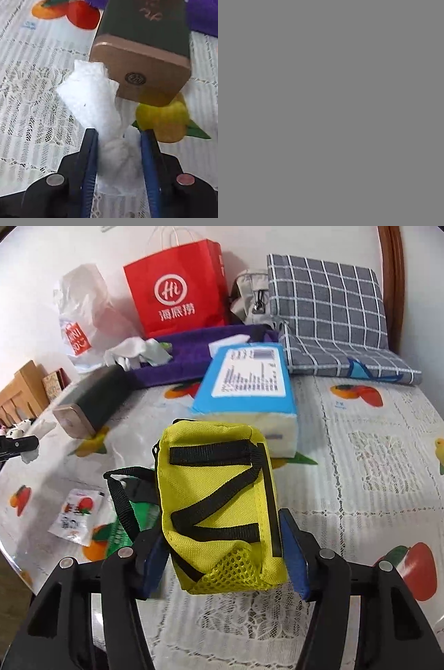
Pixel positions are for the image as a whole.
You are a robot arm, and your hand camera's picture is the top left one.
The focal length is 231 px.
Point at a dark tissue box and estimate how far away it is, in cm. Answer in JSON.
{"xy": [145, 34], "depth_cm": 17.6}
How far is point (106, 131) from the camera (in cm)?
12.9
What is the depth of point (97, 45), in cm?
16.6
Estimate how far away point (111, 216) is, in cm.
14.9
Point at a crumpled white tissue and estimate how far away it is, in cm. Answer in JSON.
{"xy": [98, 106], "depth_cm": 13.6}
